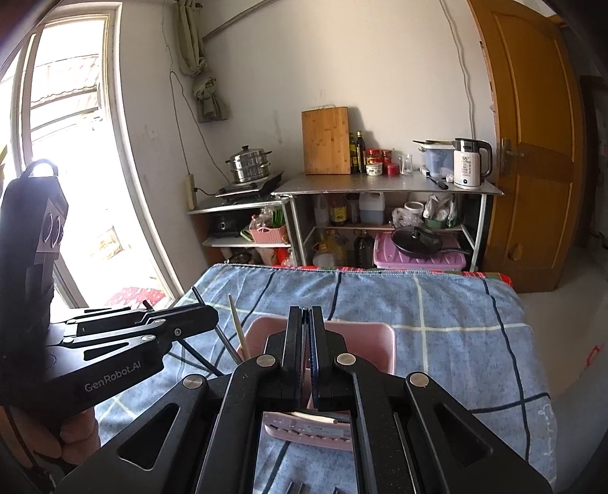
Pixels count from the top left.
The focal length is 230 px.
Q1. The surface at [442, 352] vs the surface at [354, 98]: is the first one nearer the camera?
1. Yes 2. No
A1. 1. Yes

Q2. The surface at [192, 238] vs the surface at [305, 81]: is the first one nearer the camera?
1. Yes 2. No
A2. 2. No

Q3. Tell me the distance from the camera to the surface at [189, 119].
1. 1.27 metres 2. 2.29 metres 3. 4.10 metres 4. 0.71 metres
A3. 1. 1.27 metres

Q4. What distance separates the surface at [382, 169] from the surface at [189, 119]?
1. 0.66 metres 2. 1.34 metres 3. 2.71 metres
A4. 2. 1.34 metres

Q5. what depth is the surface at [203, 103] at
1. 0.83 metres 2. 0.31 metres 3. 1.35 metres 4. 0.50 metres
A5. 3. 1.35 metres

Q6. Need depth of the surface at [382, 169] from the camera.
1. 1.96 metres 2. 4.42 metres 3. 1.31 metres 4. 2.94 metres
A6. 3. 1.31 metres

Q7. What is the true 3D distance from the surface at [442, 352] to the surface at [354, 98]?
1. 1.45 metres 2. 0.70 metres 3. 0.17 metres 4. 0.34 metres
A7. 1. 1.45 metres

